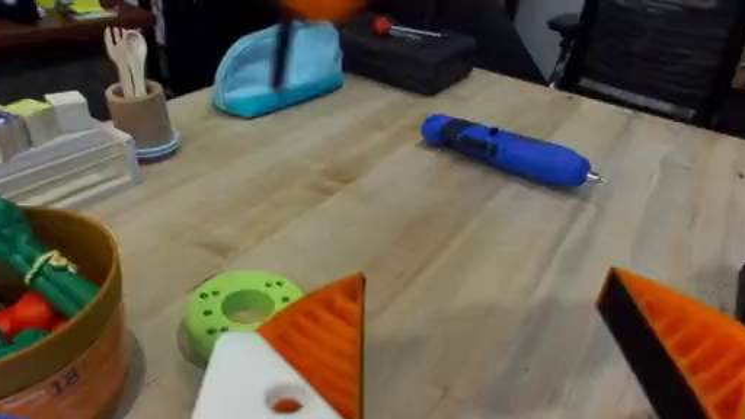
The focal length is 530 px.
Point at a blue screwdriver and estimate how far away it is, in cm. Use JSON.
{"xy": [510, 150], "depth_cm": 61.1}
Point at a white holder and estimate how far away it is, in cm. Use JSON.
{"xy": [48, 172], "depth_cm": 48.0}
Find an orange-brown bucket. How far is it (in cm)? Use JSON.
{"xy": [64, 370], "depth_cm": 25.9}
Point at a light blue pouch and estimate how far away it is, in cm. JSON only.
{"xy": [310, 64], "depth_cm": 74.5}
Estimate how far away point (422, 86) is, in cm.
81.1
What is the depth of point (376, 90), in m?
0.824
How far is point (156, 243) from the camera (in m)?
0.469
